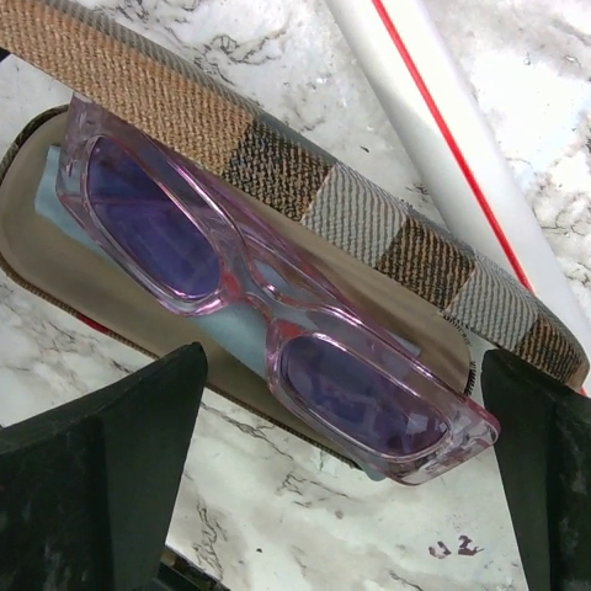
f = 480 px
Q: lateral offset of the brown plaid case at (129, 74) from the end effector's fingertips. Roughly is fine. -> Left 0.04m.
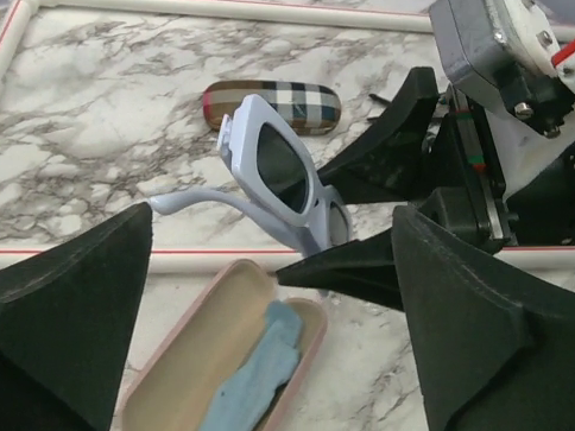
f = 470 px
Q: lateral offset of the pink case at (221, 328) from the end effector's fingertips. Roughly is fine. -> Left 0.05m.
